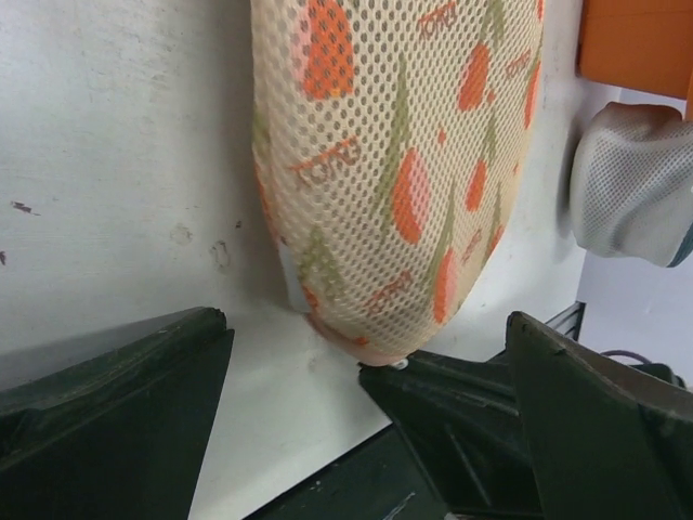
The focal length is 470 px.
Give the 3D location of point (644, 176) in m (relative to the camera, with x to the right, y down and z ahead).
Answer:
(0.278, -0.078, 0.416)

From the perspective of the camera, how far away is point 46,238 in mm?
112

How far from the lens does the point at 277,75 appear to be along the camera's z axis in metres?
0.106

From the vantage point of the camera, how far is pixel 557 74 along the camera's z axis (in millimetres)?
390

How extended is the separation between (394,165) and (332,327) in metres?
0.057

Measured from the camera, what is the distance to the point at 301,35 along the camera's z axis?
0.103 meters

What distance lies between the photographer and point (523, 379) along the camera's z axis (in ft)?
0.413

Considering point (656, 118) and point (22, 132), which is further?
point (656, 118)

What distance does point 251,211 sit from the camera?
15.8cm

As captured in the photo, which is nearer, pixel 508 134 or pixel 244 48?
pixel 244 48

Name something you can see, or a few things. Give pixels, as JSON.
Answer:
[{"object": "round white mesh bag", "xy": [650, 184]}]

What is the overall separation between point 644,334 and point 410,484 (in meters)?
0.572

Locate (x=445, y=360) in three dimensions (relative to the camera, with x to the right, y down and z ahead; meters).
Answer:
(0.041, 0.041, 0.191)

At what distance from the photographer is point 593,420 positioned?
3.24 inches

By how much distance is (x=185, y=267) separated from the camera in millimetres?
143

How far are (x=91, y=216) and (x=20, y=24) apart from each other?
42mm

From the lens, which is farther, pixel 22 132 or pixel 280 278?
pixel 280 278

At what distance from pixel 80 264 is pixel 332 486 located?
174 mm
